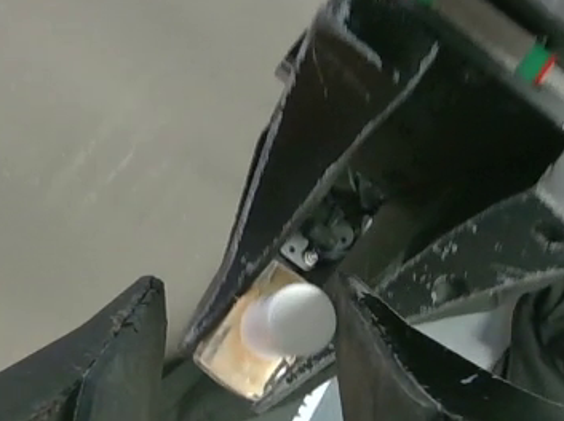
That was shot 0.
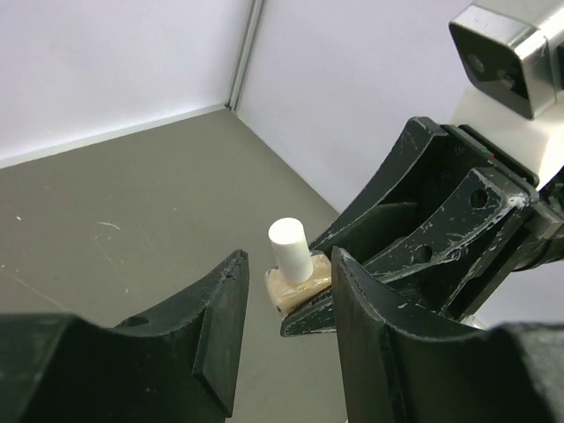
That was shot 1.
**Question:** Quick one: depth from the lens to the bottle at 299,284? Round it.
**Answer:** 17 cm

